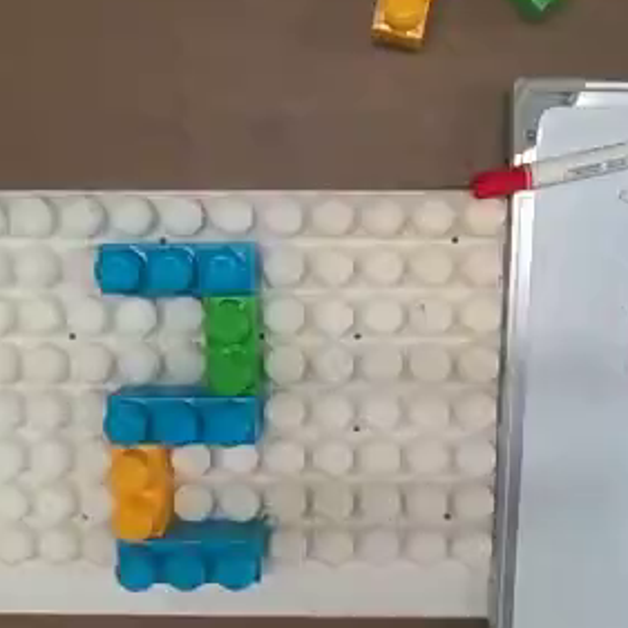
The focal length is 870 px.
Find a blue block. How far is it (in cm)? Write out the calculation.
Location: (157, 271)
Endpoints: (97, 271), (257, 268)
Apparent size = sqrt((257 - 97)**2 + (271 - 268)**2) = 160 px
Actual size ~ 9.4 cm
Depth = focal length * actual size / apparent size = 870 * 9.4 / 160 = 51.1 cm
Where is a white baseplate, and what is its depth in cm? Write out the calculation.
Location: (365, 474)
Endpoints: (210, 193), (210, 613)
Apparent size = 613 - 193 = 420 px
Actual size ~ 29.5 cm
Depth = focal length * actual size / apparent size = 870 * 29.5 / 420 = 61.1 cm
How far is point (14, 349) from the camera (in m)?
0.565
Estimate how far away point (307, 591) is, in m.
0.620
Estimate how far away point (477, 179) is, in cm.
54.1
